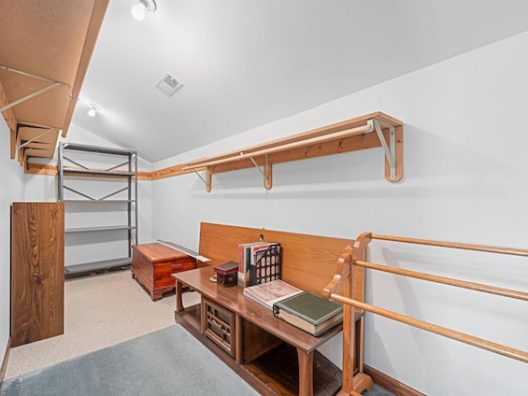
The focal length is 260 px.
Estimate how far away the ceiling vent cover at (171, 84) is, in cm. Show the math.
Edge pixels: (160, 77), (177, 91)
Actual size ≈ 20.3 cm
Size in pixels = √((177 − 160)² + (91 − 77)²) = 22 px
Distance = focal length × actual size / size in pixels = 260 × 20.3 / 22 = 239.9 cm
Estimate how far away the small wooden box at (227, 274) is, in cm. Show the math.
Edge pixels: (226, 262), (226, 287)
Actual size ≈ 19.5 cm
Size in pixels = 287 − 262 = 25 px
Distance = focal length × actual size / size in pixels = 260 × 19.5 / 25 = 202.8 cm
